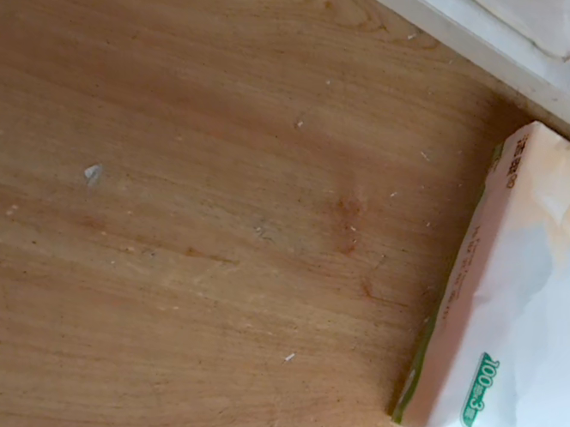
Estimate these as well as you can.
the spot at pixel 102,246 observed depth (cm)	26
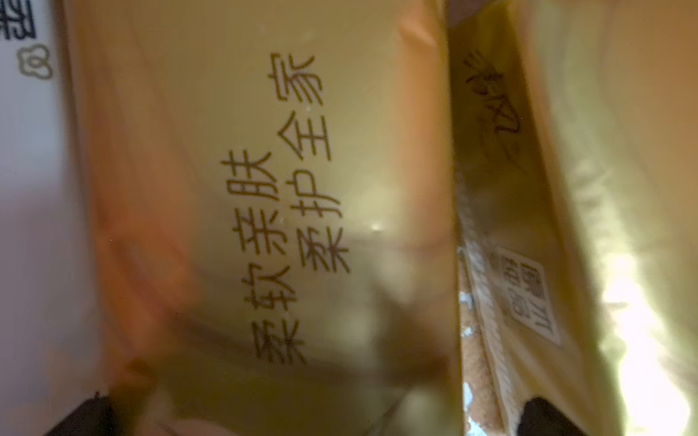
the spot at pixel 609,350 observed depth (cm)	11
